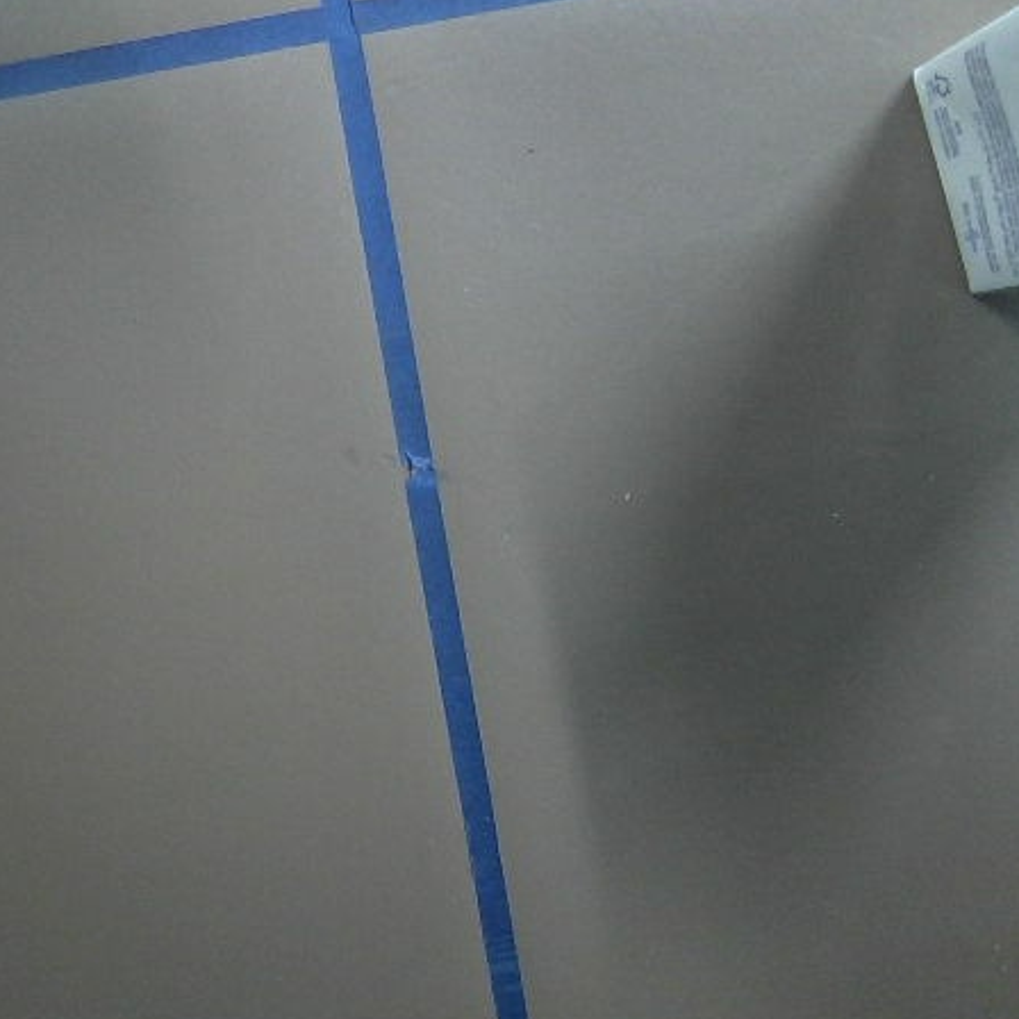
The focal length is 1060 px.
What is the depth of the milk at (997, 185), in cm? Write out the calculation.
True span ≈ 7.6 cm
Edges: (997, 19), (997, 290)
Span in the image = 290 - 19 = 271 px
Distance = focal length * true span / span in the image = 1060 * 7.6 / 271 = 29.7 cm
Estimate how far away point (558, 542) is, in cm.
33.1
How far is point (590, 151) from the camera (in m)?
0.319
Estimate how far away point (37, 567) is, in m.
0.329
